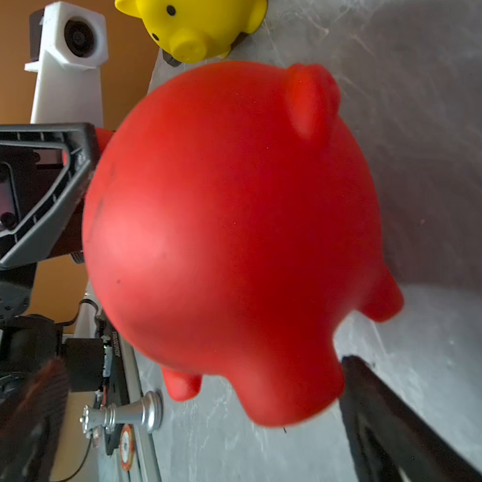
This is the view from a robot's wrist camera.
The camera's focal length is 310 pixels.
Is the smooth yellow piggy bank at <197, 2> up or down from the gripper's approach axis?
up
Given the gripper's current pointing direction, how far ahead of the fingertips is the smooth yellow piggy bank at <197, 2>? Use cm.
21.2 cm
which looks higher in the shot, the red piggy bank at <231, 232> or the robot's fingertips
the red piggy bank at <231, 232>
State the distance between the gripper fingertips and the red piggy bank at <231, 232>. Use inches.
1.9 in
